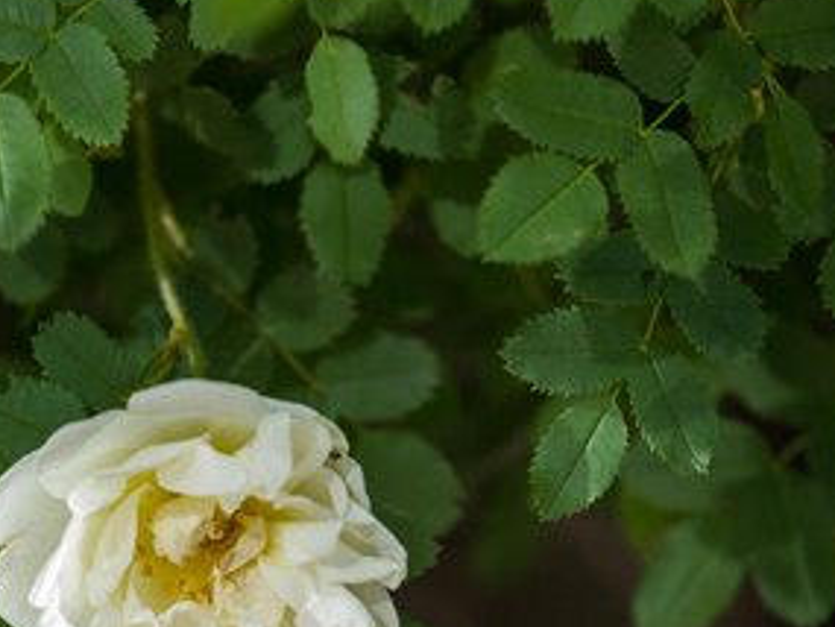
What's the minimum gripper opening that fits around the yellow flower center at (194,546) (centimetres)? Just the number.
1.6
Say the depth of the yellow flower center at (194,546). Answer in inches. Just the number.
14.9
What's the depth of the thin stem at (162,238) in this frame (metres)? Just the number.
0.433
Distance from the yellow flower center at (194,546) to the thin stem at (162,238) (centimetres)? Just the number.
6.8
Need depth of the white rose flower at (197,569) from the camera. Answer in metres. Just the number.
0.380
